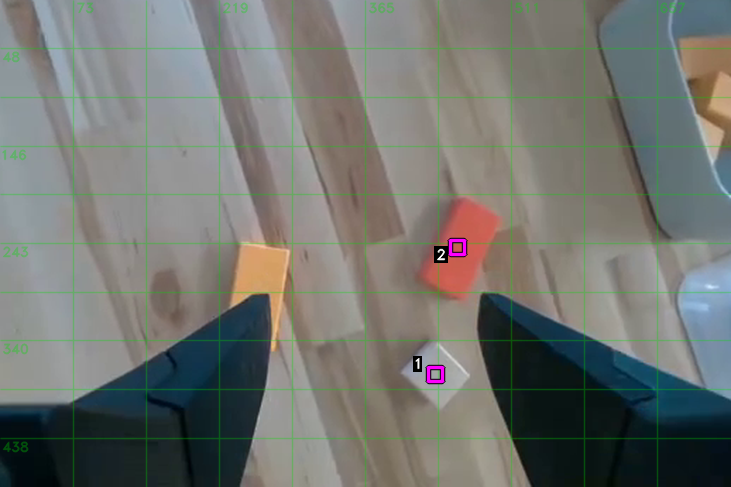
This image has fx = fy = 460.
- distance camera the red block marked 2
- 29.0 centimeters from the camera.
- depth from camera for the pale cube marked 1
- I'd say 28.7 centimeters.
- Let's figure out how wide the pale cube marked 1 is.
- Close to 3.4 centimeters.
